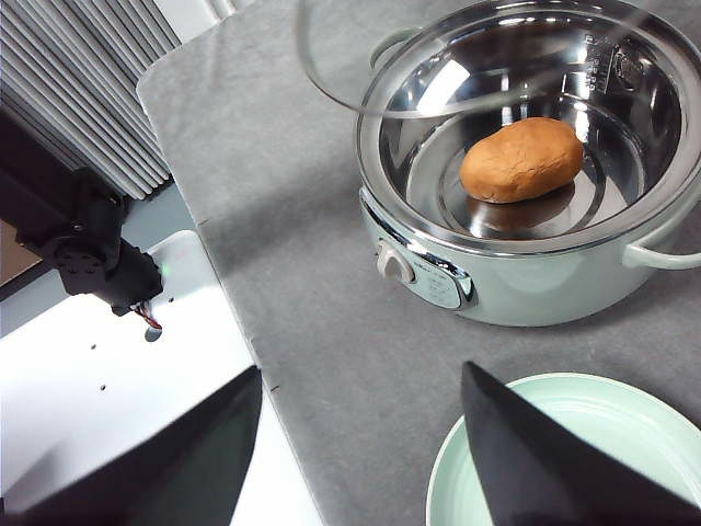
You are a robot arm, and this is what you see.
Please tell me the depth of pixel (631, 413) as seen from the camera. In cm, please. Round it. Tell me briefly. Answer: Maybe 35 centimeters.
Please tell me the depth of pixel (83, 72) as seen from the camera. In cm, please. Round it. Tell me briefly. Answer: Maybe 139 centimeters.
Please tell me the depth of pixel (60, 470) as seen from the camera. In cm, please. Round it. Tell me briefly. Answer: Maybe 47 centimeters.
